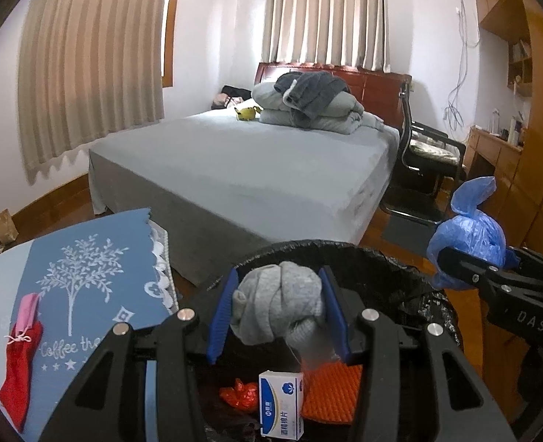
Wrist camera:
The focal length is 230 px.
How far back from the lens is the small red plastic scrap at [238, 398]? about 23.4 cm
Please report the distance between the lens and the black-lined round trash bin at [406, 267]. about 27.4 cm
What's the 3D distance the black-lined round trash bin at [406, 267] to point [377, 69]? about 224.8 cm
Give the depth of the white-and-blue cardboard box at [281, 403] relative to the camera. about 22.0 cm
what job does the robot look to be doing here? Looks like putting trash in a bin
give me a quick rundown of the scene It's a bedroom with a grey-covered bed, a dark chair, curtains and a blue floral-patterned surface on the left. In front is a round black container with a few items in it, and black grippers are holding crumpled, plastic-looking bundles near it.
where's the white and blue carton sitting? It's inside the round black container.
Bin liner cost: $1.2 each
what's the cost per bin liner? $1.2 each
